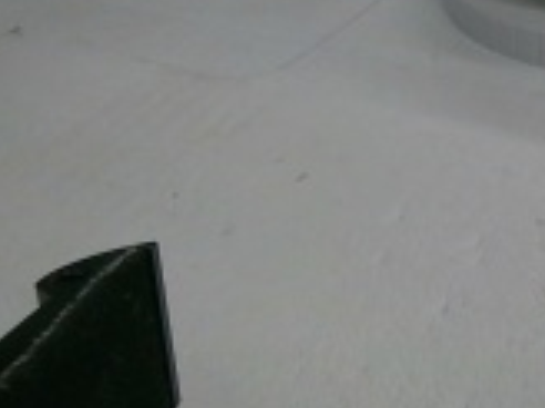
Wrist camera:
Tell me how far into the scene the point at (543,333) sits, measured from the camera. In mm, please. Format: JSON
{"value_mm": 176}
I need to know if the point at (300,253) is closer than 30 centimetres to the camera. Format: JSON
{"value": true}
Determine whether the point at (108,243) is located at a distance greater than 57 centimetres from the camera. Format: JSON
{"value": false}
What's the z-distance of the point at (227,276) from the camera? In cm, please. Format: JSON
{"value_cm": 22.4}
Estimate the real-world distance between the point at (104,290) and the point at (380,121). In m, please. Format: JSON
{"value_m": 0.200}
